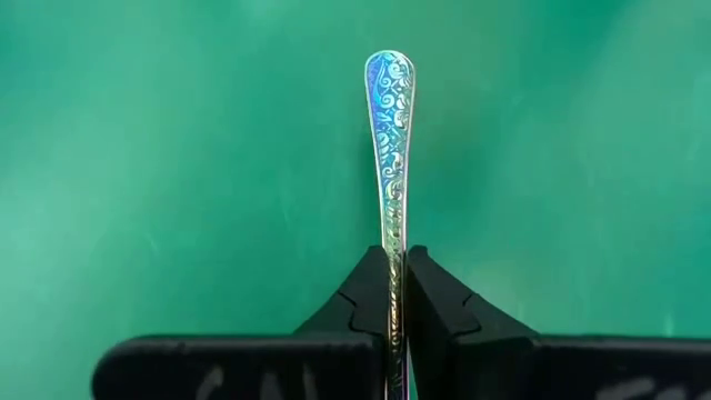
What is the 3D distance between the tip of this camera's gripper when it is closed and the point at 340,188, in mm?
57

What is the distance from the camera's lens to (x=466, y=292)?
2.97 inches

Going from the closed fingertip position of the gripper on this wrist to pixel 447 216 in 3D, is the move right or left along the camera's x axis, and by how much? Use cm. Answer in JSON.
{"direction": "right", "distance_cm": 2.7}

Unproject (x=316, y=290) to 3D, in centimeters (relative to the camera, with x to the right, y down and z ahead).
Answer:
(-1.6, 3.4, 14.0)

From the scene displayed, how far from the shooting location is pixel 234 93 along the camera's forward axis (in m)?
0.175

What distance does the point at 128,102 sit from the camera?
17.2 centimetres

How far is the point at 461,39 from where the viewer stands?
0.630 feet

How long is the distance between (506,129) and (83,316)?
193 mm

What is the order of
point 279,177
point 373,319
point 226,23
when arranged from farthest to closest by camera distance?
1. point 226,23
2. point 279,177
3. point 373,319

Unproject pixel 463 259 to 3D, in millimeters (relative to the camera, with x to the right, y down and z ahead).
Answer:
(42, 23, 146)

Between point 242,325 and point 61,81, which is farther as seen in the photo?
point 61,81

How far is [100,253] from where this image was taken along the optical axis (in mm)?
145

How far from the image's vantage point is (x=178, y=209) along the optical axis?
152mm

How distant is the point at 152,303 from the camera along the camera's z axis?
0.138 meters

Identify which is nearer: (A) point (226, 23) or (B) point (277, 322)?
(B) point (277, 322)

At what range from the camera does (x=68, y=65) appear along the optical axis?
0.589ft

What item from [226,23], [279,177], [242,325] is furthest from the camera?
[226,23]

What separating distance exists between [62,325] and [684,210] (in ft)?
0.842

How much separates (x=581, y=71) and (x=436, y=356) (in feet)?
0.594

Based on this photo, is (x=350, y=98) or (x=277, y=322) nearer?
(x=277, y=322)

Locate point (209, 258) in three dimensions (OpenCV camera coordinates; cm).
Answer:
(-6.0, 2.3, 14.4)

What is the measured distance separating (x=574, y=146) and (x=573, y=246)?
49 millimetres

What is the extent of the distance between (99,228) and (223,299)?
63 millimetres

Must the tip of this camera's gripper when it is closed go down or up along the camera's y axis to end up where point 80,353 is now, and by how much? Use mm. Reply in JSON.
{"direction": "down", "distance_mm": 37}

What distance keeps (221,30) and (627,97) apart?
0.688 ft

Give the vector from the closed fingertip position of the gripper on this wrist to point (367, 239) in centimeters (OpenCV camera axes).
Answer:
(-0.7, -0.3, 3.9)

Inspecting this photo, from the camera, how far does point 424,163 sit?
6.40 inches
